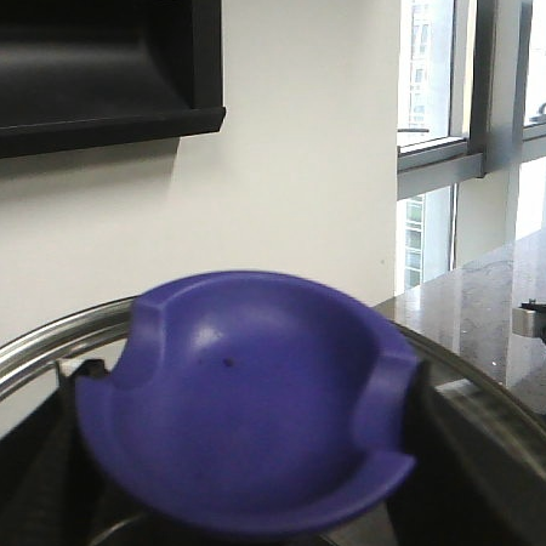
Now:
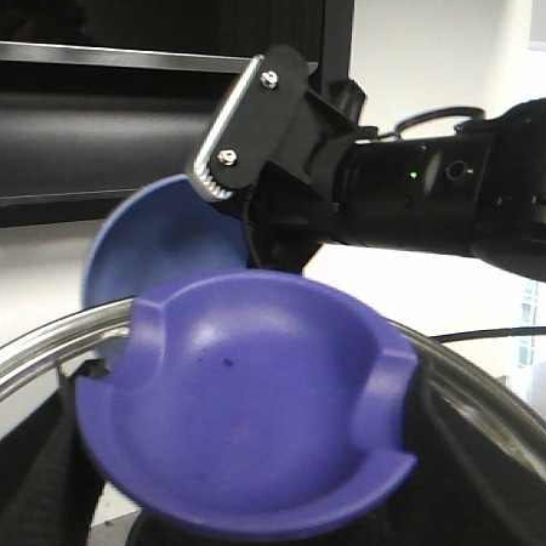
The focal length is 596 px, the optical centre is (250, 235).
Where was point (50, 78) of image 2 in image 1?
out of view
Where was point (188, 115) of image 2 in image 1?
[63, 45]
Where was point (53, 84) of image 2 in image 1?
out of view
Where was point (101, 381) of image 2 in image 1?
on the gripper
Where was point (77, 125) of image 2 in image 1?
out of view
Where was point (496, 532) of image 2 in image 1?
on the gripper
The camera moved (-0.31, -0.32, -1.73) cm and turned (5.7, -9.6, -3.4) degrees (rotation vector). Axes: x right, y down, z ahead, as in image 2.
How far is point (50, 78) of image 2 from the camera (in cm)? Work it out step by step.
Same point in image 1: out of view, so can't triangulate
Depth ≈ 46.3 cm
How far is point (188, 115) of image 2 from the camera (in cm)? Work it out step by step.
Same point in image 1: (63, 45)
Lens distortion: small
Without the rotation = (63, 45) rotated by (-5.7, 9.6, 3.4) degrees = (181, 107)
Parallax in y = 107 - 115 = -8 px, too small to triangulate
Depth ≈ 52.8 cm
